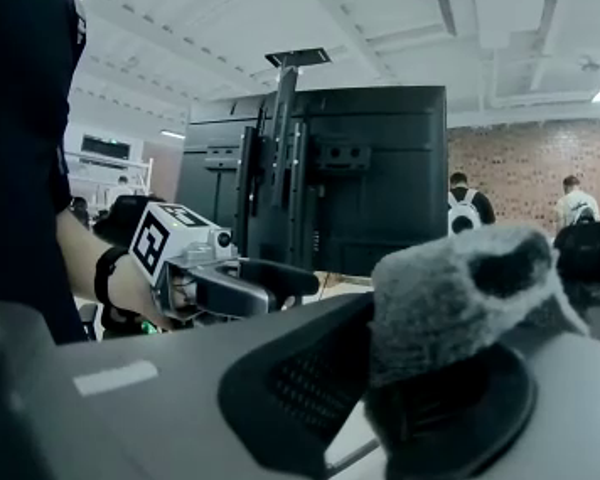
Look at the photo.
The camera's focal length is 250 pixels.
- farther from viewpoint the point at (181, 101) vs the point at (491, 2): the point at (181, 101)
- the point at (477, 103) vs the point at (167, 302) farther: the point at (477, 103)
- proximity winner the point at (469, 108) vs the point at (344, 51): the point at (344, 51)
- measured distance the point at (477, 103) to the point at (167, 302): 3.9 m
- true distance the point at (489, 196) to the point at (344, 51): 2.7 m
- measured depth of the point at (489, 196): 2.8 m
- distance the point at (181, 101) to the point at (469, 108): 4.6 m
